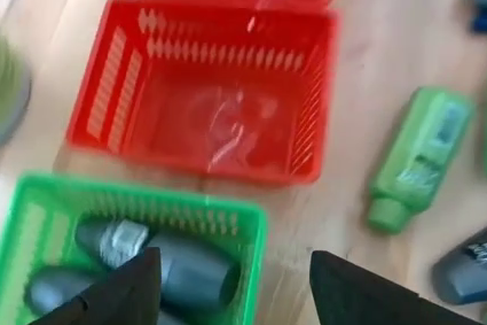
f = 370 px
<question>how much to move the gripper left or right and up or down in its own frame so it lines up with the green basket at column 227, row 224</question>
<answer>0.4 cm to the right; 3.4 cm down</answer>
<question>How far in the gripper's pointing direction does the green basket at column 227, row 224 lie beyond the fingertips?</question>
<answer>10.6 cm</answer>
